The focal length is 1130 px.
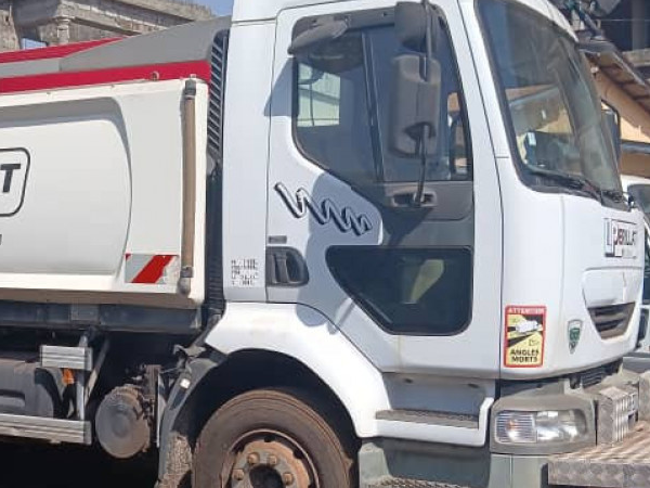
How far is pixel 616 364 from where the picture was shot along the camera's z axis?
611 cm

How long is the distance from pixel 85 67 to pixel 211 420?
8.38 feet

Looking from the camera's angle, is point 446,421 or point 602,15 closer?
point 446,421

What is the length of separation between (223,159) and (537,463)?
2066 millimetres

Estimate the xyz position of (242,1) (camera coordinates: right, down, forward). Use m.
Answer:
(-0.42, -1.21, 5.72)

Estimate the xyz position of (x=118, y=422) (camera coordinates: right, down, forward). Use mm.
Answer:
(-1082, 938, 5866)

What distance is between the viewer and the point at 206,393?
581 centimetres

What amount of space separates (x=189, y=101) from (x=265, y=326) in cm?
117

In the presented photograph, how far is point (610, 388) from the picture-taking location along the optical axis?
5676 millimetres

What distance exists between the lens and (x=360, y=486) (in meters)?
5.24

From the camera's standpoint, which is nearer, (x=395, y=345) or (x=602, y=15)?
(x=395, y=345)

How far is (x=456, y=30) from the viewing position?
5.21 meters

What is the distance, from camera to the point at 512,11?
5522 millimetres

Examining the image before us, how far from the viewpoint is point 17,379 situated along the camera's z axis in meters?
6.34

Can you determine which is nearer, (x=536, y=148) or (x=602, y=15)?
(x=536, y=148)

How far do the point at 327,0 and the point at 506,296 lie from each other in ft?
5.41

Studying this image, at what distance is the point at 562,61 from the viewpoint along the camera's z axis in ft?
19.6

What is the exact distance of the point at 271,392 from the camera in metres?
5.50

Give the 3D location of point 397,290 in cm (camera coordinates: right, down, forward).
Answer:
(33, 21, 527)

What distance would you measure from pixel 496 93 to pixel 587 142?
95cm

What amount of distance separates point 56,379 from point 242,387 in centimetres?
113
